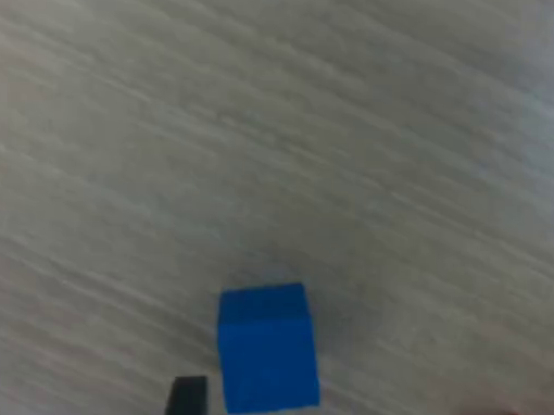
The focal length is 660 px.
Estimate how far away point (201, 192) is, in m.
0.193
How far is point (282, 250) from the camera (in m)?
0.196
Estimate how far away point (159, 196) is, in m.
0.193
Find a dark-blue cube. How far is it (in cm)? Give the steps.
Pixel: (265, 323)
Opposite edges: (219, 354), (313, 344)
Size in pixels = sqrt((313 - 219)**2 + (354 - 344)**2) = 95 px
Actual size ~ 2.5 cm
Depth = focal length * actual size / size in pixels = 660 * 2.5 / 95 = 17.4 cm
